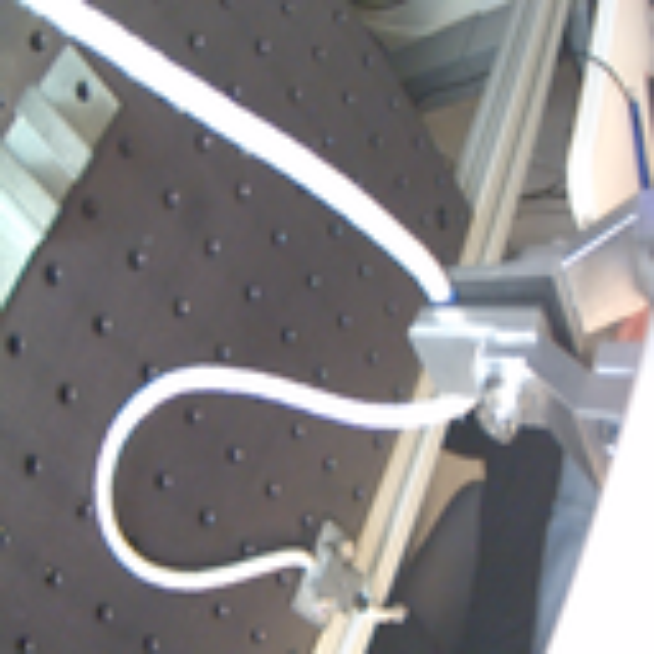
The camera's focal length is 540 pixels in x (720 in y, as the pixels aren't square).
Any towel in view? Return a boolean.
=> false
Does this frame include the aluminium rail? Return a boolean.
=> true
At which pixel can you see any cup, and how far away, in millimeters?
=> I can't find the cup in this picture.
